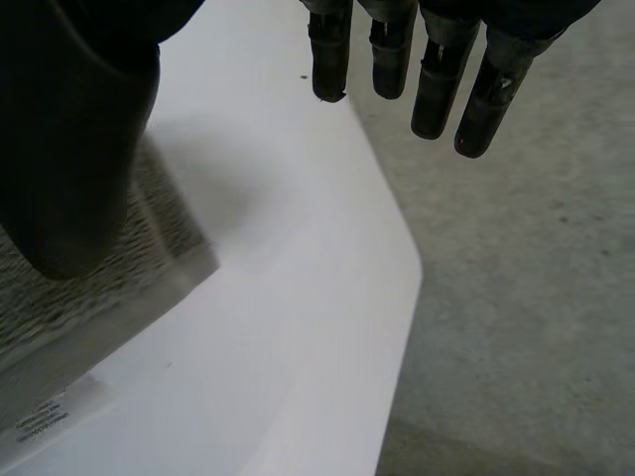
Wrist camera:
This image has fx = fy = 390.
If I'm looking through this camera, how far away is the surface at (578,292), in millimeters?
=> 578 millimeters
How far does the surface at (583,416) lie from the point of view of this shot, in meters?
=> 0.653 meters
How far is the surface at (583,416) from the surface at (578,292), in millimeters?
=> 241 millimeters
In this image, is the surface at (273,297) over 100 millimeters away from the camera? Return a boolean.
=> true
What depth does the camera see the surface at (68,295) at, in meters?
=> 0.164 meters
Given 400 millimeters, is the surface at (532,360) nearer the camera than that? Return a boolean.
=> false
